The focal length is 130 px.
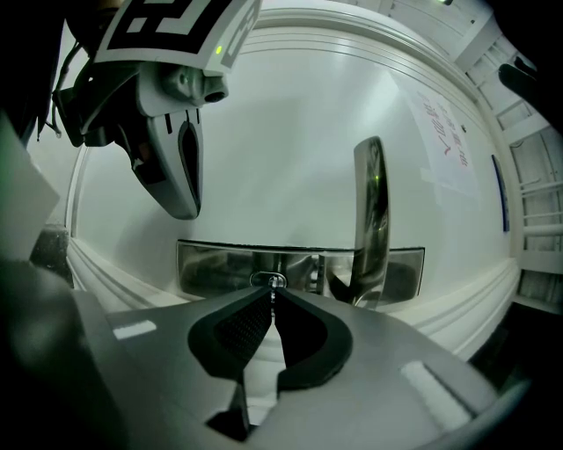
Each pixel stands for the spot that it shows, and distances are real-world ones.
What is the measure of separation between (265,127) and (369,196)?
155 millimetres

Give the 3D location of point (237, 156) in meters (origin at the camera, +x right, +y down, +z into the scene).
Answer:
(-0.054, -0.086, 0.155)

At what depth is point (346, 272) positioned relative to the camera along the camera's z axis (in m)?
0.12

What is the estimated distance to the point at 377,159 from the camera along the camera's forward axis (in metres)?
0.07

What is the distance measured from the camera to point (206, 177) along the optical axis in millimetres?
156

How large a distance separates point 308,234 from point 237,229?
7.9cm

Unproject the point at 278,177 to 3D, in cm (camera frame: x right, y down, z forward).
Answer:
(-0.2, -5.3, 14.9)

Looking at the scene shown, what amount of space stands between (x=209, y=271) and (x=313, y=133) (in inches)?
8.46

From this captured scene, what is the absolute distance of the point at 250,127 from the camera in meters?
0.16

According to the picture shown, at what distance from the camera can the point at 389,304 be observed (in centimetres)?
12.1

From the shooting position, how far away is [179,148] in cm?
7.7

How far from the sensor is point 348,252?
0.436 ft

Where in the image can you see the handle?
(369, 220)

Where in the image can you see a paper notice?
(444, 132)

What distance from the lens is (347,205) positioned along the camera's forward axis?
0.14m

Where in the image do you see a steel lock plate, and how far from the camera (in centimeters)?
(298, 269), 12.9 centimeters

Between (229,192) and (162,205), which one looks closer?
(162,205)

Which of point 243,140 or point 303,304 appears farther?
point 243,140

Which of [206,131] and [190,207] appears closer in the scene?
[190,207]

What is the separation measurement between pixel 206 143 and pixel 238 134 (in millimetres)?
51

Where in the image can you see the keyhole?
[271, 281]
